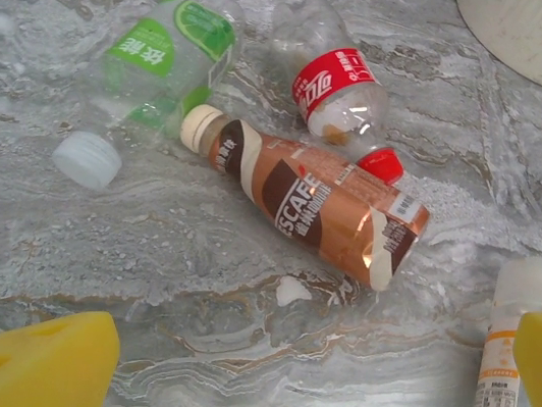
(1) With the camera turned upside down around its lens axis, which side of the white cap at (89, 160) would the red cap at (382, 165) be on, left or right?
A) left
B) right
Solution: A)
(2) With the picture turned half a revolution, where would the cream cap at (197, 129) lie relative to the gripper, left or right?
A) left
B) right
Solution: B)
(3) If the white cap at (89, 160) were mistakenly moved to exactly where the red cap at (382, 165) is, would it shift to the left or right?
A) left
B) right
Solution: B)
